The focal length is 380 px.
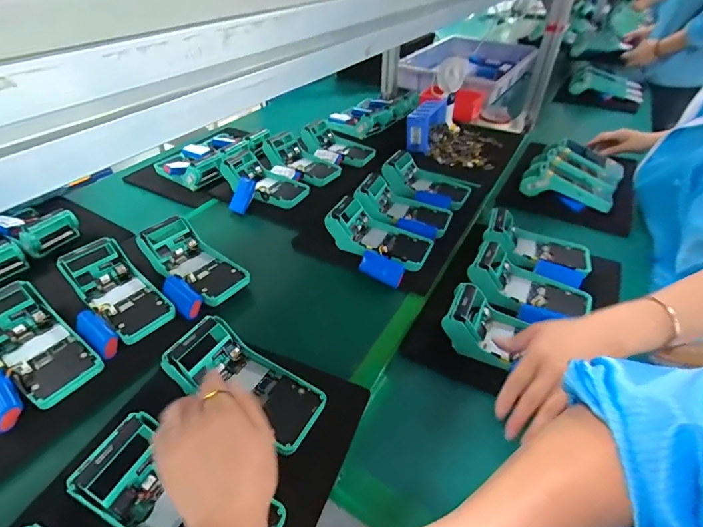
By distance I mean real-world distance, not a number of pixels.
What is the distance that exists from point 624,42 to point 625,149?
915 millimetres

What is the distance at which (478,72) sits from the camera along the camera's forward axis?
4.776 ft

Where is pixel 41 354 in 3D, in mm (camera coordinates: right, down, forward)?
(-378, 112, 465)

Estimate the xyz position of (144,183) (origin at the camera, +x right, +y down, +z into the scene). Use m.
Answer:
(-0.457, -0.175, 0.840)

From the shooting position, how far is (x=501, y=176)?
33.77 inches

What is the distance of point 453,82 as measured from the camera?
3.099ft

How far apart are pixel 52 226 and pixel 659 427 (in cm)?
81.5

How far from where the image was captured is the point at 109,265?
0.547 meters

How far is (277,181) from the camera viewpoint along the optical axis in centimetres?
78.5

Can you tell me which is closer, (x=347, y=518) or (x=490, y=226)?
(x=347, y=518)

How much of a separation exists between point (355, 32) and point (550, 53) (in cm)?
90.1

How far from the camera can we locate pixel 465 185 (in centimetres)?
78.8

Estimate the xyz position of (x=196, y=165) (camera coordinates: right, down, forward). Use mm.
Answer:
(-317, -201, 779)

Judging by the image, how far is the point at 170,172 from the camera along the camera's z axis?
0.813 metres

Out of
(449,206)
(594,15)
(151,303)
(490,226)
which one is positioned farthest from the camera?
(594,15)

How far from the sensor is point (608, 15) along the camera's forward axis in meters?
2.124

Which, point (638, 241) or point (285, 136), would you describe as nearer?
point (638, 241)

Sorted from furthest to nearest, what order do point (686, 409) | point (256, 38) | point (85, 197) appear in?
point (85, 197), point (686, 409), point (256, 38)

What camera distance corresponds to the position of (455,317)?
0.471m

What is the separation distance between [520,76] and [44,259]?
1.404 meters

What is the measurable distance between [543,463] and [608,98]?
4.596ft

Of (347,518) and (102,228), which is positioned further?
(102,228)

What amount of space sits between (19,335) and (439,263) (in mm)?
581
